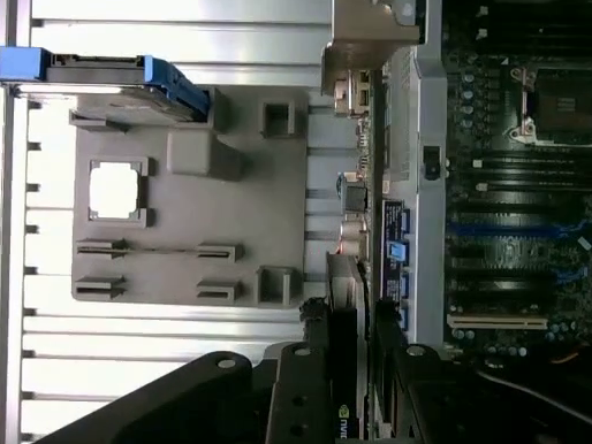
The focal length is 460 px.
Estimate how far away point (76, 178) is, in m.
0.43
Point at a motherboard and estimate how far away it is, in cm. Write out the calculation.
Position in the image: (571, 226)
Edges: (570, 8), (570, 344)
Size in pixels = 344 - 8 = 336 px
Real size ≈ 30.8 cm
Distance = focal length · real size / size in pixels = 460 · 30.8 / 336 = 42.2 cm
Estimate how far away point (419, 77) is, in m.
0.26
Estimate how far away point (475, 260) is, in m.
0.41
